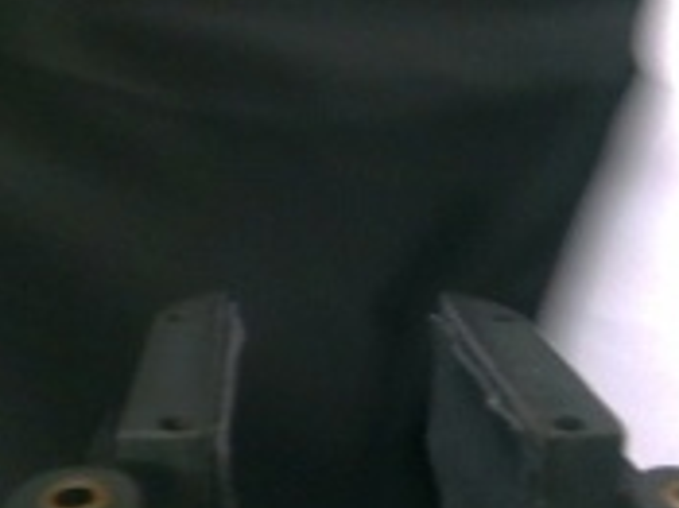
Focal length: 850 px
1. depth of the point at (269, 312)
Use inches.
5.5 inches
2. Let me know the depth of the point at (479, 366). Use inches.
3.5 inches
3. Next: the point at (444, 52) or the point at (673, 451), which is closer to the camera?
the point at (673, 451)
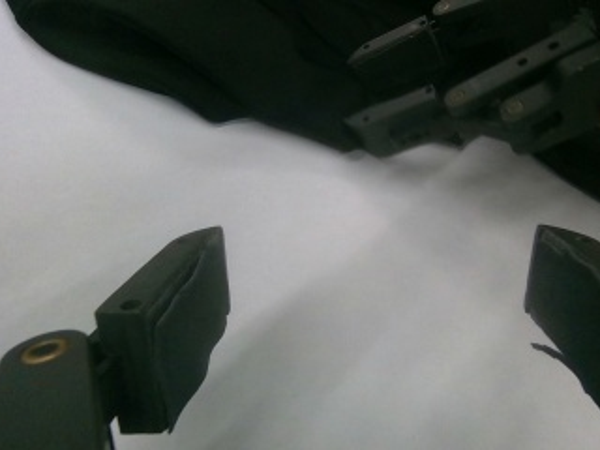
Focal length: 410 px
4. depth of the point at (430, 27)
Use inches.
6.8 inches
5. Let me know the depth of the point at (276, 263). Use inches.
5.9 inches
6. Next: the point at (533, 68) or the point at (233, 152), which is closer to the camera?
the point at (533, 68)
